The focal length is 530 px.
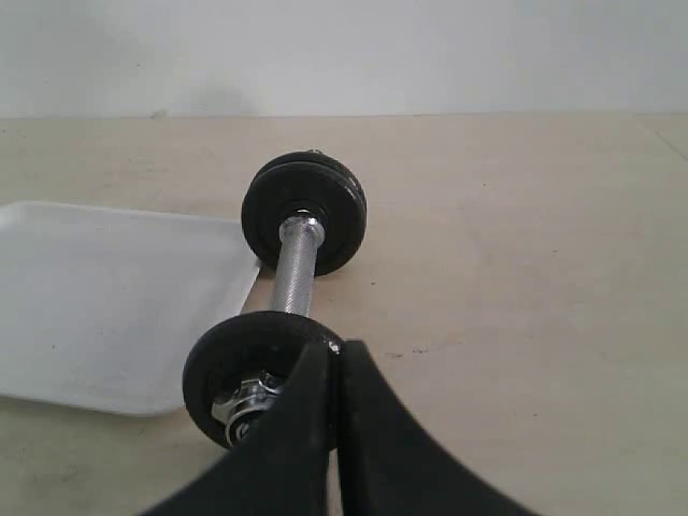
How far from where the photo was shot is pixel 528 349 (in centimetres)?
35.0

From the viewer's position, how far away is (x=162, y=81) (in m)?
0.641

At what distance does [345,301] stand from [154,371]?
13.8 cm

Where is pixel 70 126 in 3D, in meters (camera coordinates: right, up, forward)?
(-0.332, 0.132, 0.653)

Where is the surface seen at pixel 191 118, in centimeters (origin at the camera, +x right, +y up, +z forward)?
(-18.8, 14.5, 66.6)

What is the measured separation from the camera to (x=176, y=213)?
19.27 inches

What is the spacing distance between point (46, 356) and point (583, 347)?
35.2 cm

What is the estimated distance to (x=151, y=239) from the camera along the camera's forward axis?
0.455m

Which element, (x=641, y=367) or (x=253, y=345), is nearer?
(x=253, y=345)

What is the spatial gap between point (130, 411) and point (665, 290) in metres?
0.377

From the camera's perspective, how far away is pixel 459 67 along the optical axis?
626 millimetres

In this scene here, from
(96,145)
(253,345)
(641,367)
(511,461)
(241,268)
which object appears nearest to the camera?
(253,345)

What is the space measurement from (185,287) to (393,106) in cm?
37.1

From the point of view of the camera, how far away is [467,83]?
0.638 meters

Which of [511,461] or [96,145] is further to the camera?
[96,145]

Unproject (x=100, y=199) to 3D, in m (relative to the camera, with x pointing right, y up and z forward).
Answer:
(-0.231, 0.034, 0.510)

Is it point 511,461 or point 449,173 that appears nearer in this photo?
point 511,461

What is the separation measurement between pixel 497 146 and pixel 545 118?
0.345 ft

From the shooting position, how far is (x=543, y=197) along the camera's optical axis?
1.654 feet

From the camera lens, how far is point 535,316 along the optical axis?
375 mm

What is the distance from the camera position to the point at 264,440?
2.98 inches

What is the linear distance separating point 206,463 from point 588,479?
0.201m

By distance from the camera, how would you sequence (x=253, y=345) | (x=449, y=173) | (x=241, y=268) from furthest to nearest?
(x=449, y=173), (x=241, y=268), (x=253, y=345)
